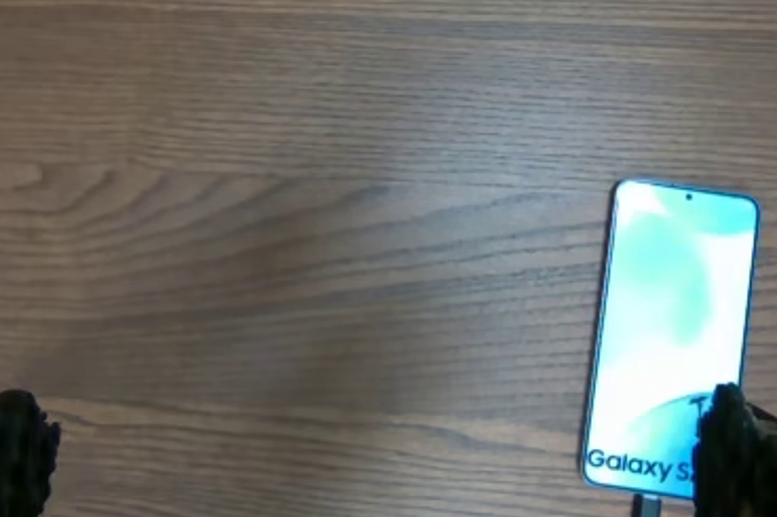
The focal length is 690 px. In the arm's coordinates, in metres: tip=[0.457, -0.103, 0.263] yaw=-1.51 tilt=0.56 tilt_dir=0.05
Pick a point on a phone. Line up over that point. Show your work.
Phone: at (674, 334)
Going straight down, the gripper lands at: (373, 303)
Error right in the picture ≈ 0.154 m
Error up in the picture ≈ -0.013 m
Picture right, in the arm's axes = (cos(yaw), sin(yaw)) = (cos(-1.51), sin(-1.51)) = (0.061, -0.998)
Picture up, in the arm's axes = (-sin(yaw), cos(yaw)) = (0.998, 0.061)
Move = error right * picture right + error up * picture up = 0.154 * (0.061, -0.998) + (-0.013) * (0.998, 0.061) = (-0.004, -0.154) m
Target = tip + move = (0.457, -0.103) + (-0.004, -0.154) = (0.453, -0.257) m
Length of the move = sqrt((-0.004)^2 + (-0.154)^2) = 0.154 m
Lined up before moving (within 0.02 m)? 0.154 >= 0.02, so no
